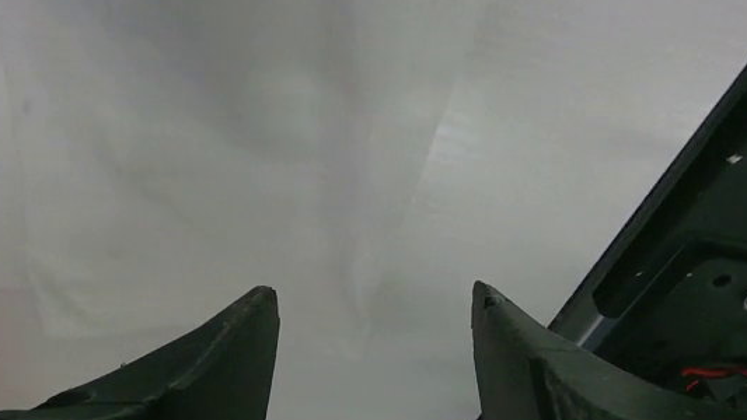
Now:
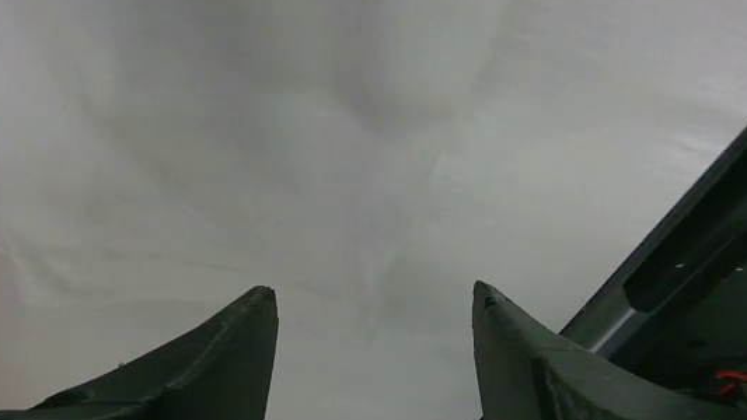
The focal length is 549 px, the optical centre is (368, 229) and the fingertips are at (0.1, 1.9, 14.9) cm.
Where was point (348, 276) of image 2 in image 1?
[341, 293]
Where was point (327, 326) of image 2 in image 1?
[322, 342]
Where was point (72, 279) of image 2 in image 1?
[89, 309]
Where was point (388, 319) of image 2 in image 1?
[379, 334]
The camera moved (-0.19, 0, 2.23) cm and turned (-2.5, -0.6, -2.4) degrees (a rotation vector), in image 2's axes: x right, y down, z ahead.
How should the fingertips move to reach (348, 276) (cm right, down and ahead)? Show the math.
In image 1: (341, 293)
Lens distortion: small
Corrected for the turn = (341, 293) rotated by (2.5, 0.6, 2.4) degrees = (345, 268)
Shift in y = 268 - 276 = -8 px, too small to triangulate
Depth by eye: about 20.6 cm
Right of the camera = (x - centre x) * depth / focal length = (348 - 368) * 20.6 / 549 = -0.8 cm
Down from the camera = (y - centre y) * depth / focal length = (276 - 229) * 20.6 / 549 = 1.8 cm
From the fingertips = (right, down, depth) - fingertips = (-0.8, 1.8, 20.6) - (0.1, 1.9, 14.9) = (-0.9, -0.1, 5.7) cm
Would closing now pinch that exact spot? no
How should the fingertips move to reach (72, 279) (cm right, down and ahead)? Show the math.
In image 1: (89, 309)
Lens distortion: small
Corrected for the turn = (89, 309) rotated by (2.5, 0.6, 2.4) degrees = (95, 273)
Shift in x = 95 - 72 = 23 px
Pixels from centre = 95 - 368 = -273 px
Depth = (focal length * move right - pixels from centre * move ahead) / shift = (549 * (-0.19) - (-273) * 2.23) / 23 = (-104.31 - (-608.79)) / 23 = 504.48 / 23 = 21.9 cm
Right of the camera = (x - centre x) * depth / focal length = (72 - 368) * 21.9 / 549 = -11.8 cm
Down from the camera = (y - centre y) * depth / focal length = (279 - 229) * 21.9 / 549 = 2.0 cm
From the fingertips = (right, down, depth) - fingertips = (-11.8, 2.0, 21.9) - (0.1, 1.9, 14.9) = (-11.9, 0.1, 7.0) cm
Would closing now pinch that exact spot? no
